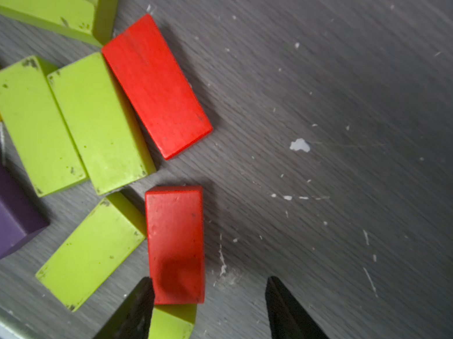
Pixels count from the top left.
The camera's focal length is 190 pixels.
Centering the claw on the lime green block near column 94, row 104 means moving it 0.058 meters left and 0.074 meters up.
The lime green block near column 94, row 104 sits 0.095 meters from the camera.
Along the gripper's pointing direction, the red crossbar block near column 139, row 57 lies ahead of the fingertips by 0.042 meters.
